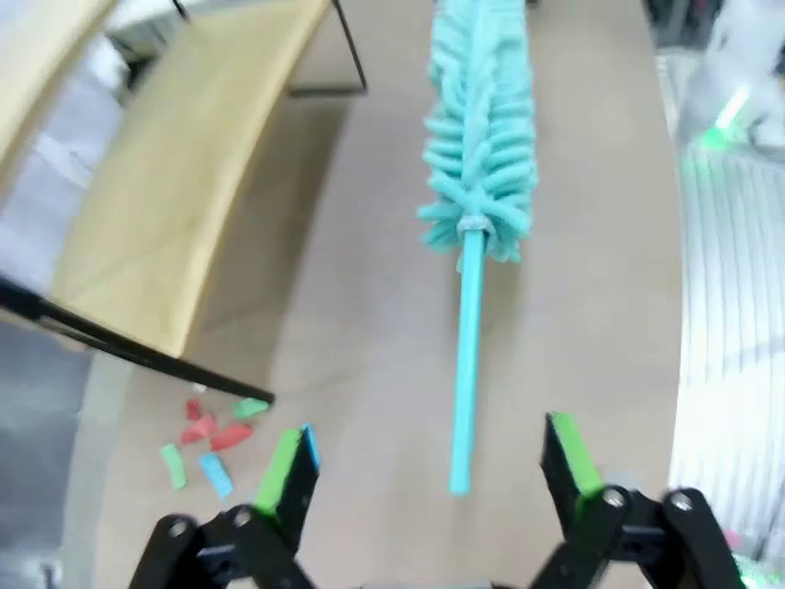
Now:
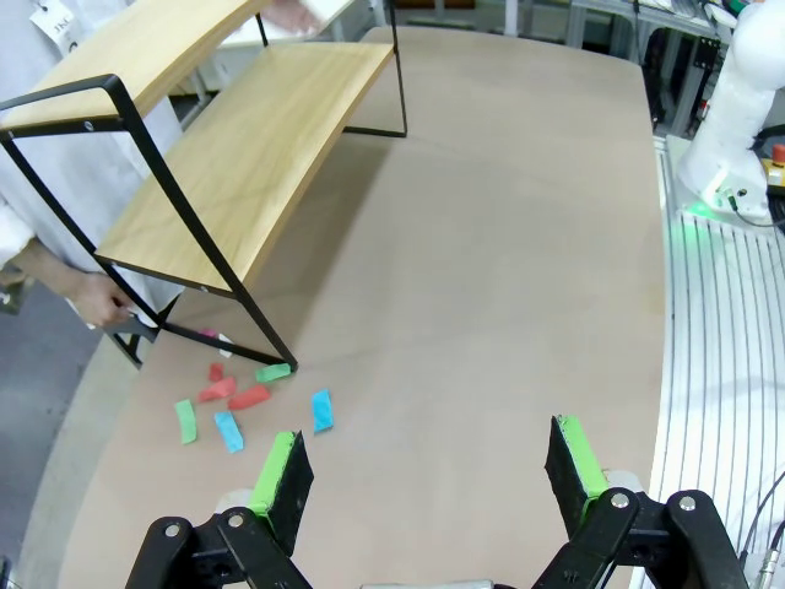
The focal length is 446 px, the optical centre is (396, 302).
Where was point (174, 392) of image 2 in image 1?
[157, 435]
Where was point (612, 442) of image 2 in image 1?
[626, 454]
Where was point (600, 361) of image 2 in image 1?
[612, 360]
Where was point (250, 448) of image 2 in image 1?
[240, 488]
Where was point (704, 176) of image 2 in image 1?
[717, 103]
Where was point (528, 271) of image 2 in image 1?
[524, 255]
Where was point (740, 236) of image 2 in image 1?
[757, 171]
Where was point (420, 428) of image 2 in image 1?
[414, 458]
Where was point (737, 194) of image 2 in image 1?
[753, 124]
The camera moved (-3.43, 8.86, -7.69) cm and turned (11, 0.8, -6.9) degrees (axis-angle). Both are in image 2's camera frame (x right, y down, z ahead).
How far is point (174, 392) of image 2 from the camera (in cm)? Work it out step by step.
In image 1: (157, 435)
Lens distortion: too large to triangulate
Depth: about 47.7 cm
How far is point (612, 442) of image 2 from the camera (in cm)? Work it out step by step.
In image 1: (626, 454)
Lens distortion: too large to triangulate
Depth: about 40.1 cm
